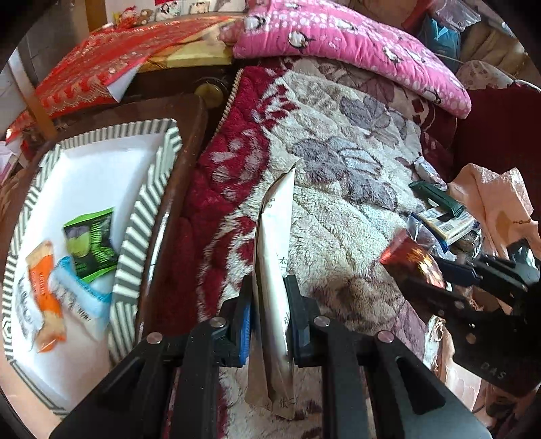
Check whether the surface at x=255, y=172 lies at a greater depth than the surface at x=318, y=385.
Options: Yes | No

Yes

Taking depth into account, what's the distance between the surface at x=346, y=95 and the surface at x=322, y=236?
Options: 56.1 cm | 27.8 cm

27.8 cm

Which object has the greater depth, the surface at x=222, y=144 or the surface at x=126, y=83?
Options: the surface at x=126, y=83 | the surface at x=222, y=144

the surface at x=126, y=83

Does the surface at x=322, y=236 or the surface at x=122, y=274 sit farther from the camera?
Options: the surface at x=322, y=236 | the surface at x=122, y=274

the surface at x=322, y=236

